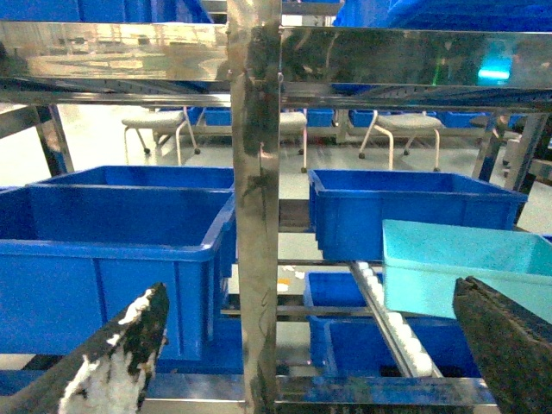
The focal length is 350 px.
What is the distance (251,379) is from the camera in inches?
16.21

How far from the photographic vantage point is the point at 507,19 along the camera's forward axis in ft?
0.864

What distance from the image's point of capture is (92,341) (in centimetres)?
7.4

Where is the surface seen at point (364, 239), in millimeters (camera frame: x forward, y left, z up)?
(833, -197, -60)

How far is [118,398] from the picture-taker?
0.247 ft

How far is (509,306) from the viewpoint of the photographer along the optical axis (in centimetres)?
8.3

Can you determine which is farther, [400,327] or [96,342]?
[400,327]

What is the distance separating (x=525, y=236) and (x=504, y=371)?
0.803 meters

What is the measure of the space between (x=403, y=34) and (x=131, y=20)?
0.423m

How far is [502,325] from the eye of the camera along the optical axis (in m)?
0.082

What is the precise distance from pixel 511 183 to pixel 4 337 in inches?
49.49

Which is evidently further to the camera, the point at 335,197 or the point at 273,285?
the point at 335,197

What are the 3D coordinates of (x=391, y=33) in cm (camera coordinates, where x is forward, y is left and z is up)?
(23.7, -7.5, 12.5)

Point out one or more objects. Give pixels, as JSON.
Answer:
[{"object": "steel post", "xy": [256, 216]}]

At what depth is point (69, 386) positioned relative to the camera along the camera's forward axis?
2.47 inches

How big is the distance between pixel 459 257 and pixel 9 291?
0.824 meters

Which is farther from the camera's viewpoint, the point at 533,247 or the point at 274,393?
the point at 533,247

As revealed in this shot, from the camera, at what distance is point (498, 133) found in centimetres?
101.7
